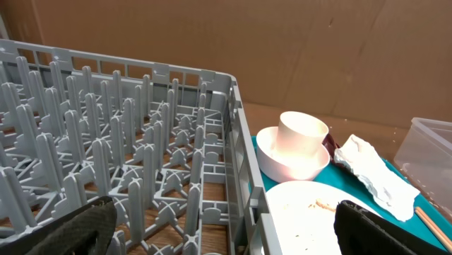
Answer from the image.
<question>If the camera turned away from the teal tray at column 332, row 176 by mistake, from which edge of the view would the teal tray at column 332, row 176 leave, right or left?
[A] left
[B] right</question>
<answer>B</answer>
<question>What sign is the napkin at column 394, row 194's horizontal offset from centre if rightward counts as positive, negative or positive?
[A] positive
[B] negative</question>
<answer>A</answer>
